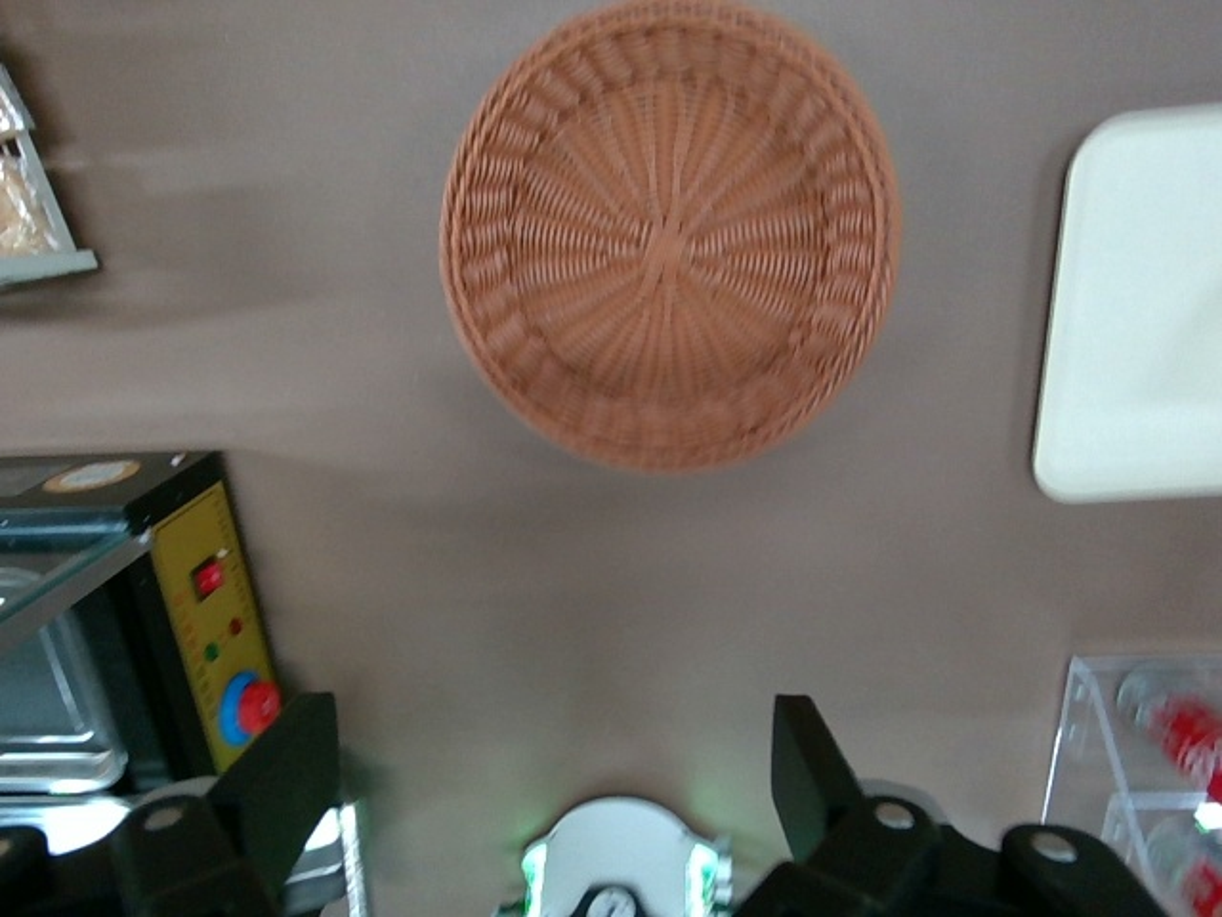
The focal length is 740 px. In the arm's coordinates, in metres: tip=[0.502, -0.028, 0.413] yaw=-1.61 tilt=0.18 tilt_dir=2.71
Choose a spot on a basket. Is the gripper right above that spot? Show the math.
Basket: pixel (673, 205)
Where the gripper would land: (632, 360)
Offset right in the picture ~ 0.029 m
Offset up in the picture ~ 0.107 m
Picture right, in the arm's axes = (cos(yaw), sin(yaw)) = (cos(-1.61), sin(-1.61)) = (-0.039, -0.999)
Picture up, in the arm's axes = (-sin(yaw), cos(yaw)) = (0.999, -0.039)
Move = offset right * picture right + offset up * picture up = 0.029 * (-0.039, -0.999) + 0.107 * (0.999, -0.039) = (0.106, -0.033) m
Goal = tip + move = (0.502, -0.028) + (0.106, -0.033) = (0.608, -0.061) m
Distance to move = sqrt(0.106**2 + (-0.033)**2) = 0.111 m
Lined up (within 0.02 m)? 0.111 >= 0.02, so no
